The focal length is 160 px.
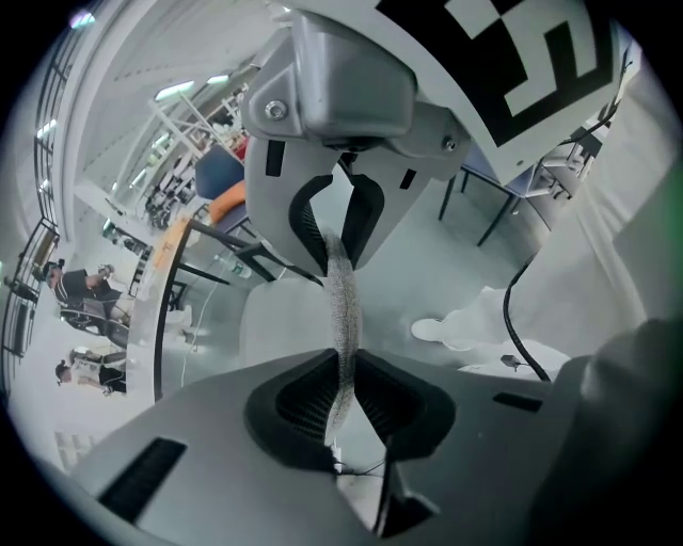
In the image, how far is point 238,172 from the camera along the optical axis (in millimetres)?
909

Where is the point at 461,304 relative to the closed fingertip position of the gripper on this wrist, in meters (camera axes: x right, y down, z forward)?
(0.634, 0.133, 0.645)

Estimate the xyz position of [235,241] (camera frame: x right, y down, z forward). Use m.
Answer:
(-0.603, -0.161, 0.788)

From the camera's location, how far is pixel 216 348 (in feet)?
3.784

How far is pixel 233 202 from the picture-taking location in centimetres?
92.5

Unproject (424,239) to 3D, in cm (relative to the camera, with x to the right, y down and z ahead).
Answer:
(51.6, -20.0, 96.2)

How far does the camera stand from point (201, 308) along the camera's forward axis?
1.385m

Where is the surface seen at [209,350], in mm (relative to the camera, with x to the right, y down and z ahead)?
(-1264, 756, 1162)

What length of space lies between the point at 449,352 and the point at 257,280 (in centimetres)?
144.1

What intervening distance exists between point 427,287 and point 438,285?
0.064 metres

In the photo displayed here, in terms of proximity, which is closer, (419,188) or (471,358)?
(419,188)

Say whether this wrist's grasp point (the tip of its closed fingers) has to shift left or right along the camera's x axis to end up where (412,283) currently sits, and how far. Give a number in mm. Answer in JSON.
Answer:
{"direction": "right", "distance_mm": 387}

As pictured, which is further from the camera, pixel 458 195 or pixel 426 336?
pixel 458 195

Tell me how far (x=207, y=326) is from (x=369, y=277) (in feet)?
5.333

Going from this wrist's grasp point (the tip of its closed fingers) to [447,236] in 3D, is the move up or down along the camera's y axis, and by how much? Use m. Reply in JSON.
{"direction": "up", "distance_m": 0.275}

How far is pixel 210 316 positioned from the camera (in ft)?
4.280

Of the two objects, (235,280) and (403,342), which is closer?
(403,342)

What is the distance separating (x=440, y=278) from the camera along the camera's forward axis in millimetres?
844

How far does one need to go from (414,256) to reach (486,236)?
0.458 meters

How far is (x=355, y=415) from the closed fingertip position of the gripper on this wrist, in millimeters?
912

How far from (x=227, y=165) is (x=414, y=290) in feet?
4.858

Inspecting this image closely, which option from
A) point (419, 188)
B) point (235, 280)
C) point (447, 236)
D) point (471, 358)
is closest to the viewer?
point (419, 188)

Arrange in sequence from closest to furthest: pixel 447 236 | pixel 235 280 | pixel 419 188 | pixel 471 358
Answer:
1. pixel 419 188
2. pixel 471 358
3. pixel 447 236
4. pixel 235 280

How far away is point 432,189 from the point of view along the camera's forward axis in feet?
3.579

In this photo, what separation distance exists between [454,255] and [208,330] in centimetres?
214.6

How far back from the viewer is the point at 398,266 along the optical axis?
0.948 metres

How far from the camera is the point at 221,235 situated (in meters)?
0.706
